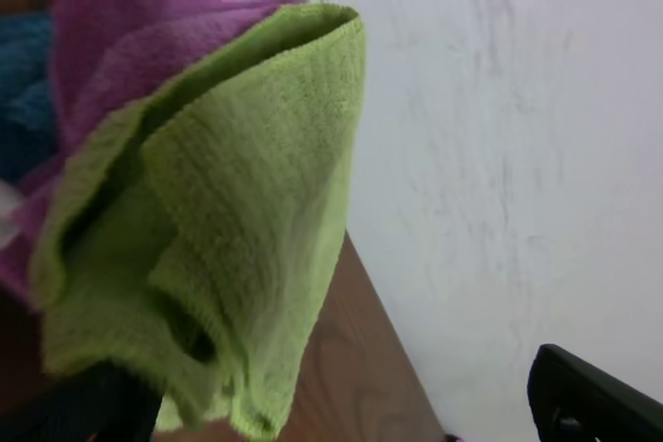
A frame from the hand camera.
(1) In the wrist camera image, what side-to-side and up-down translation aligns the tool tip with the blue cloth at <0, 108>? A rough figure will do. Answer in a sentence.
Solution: Aiming the tool tip at the blue cloth at <0, 108> without moving forward requires 5 inches left and 2 inches up.
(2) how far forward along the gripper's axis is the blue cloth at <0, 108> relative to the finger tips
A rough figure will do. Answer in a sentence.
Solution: The approach depth from the fingertips to the blue cloth at <0, 108> is about 3 inches.
